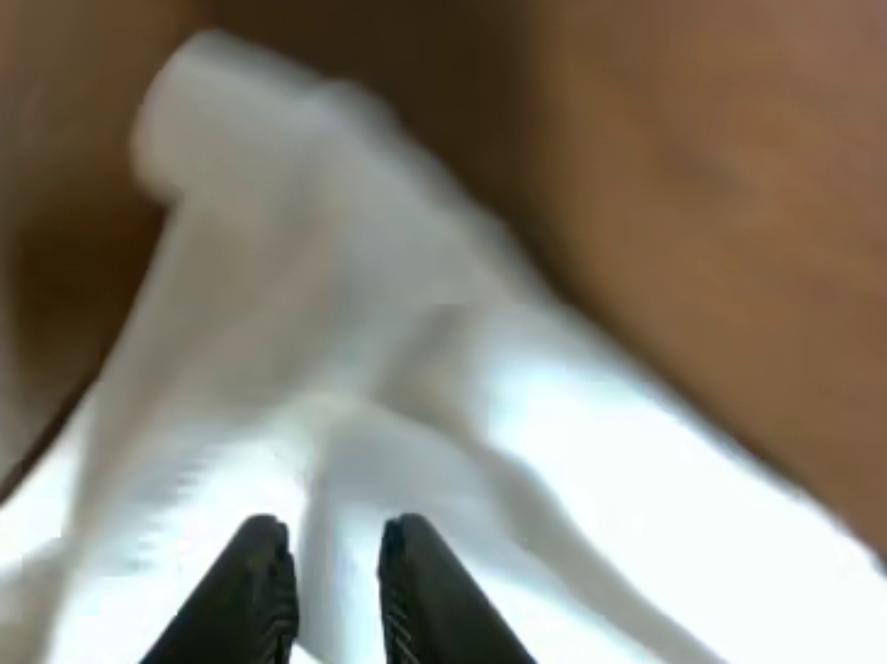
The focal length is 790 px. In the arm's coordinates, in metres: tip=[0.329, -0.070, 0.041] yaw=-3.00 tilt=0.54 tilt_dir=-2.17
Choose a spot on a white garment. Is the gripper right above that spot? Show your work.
White garment: pixel (358, 380)
Where the gripper would land: (228, 444)
Offset right in the image: about 0.025 m
Offset up in the image: about 0.011 m
Image right, in the arm's axes = (cos(yaw), sin(yaw)) = (cos(-3.00), sin(-3.00)) = (-0.990, -0.141)
Image up, in the arm's axes = (-sin(yaw), cos(yaw)) = (0.141, -0.990)
Move = offset right * image right + offset up * image up = 0.025 * (-0.990, -0.141) + 0.011 * (0.141, -0.990) = (-0.023, -0.014) m
Target = tip + move = (0.329, -0.070) + (-0.023, -0.014) = (0.306, -0.084) m
Distance to move = sqrt((-0.023)^2 + (-0.014)^2) = 0.027 m
Lined up (within 0.02 m)? 0.027 >= 0.02, so no
